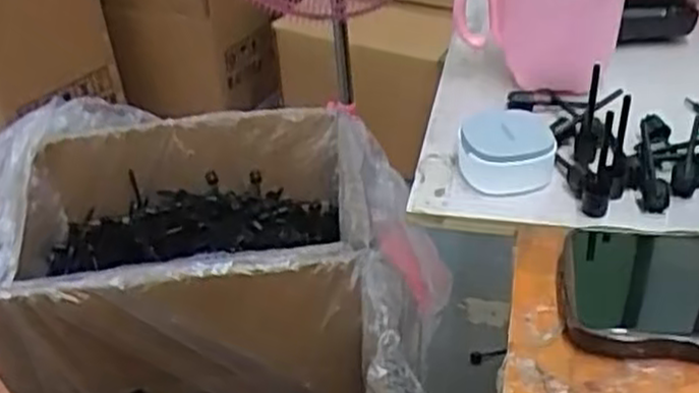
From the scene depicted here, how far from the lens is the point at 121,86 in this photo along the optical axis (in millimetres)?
1892

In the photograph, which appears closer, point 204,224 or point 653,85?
point 653,85

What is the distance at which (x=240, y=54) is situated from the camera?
6.040 ft

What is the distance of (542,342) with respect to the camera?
358mm

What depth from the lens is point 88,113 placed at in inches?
43.95

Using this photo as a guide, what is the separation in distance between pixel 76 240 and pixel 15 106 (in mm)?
799

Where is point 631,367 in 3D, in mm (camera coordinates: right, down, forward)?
(124, 75, 342)

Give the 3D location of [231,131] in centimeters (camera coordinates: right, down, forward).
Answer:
(-16.6, -9.1, 112.1)

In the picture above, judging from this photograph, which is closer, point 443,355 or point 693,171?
point 693,171

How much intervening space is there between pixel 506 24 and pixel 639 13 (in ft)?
0.371

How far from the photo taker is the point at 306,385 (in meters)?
0.891

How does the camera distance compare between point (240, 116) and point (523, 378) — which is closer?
point (523, 378)

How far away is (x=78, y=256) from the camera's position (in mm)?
1086

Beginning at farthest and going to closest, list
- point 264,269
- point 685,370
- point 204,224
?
point 204,224 > point 264,269 > point 685,370

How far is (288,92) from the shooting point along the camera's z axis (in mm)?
1846

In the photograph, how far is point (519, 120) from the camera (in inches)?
18.72

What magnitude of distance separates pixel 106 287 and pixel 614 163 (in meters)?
0.554

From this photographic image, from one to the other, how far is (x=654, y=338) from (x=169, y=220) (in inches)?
32.93

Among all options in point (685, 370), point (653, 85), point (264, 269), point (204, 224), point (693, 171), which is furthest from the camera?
point (204, 224)

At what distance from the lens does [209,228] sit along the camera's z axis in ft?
3.447

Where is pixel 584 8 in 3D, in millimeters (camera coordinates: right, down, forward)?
(156, -125, 518)

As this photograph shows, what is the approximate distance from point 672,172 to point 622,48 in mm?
173

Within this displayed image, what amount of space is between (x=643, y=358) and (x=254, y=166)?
853 millimetres
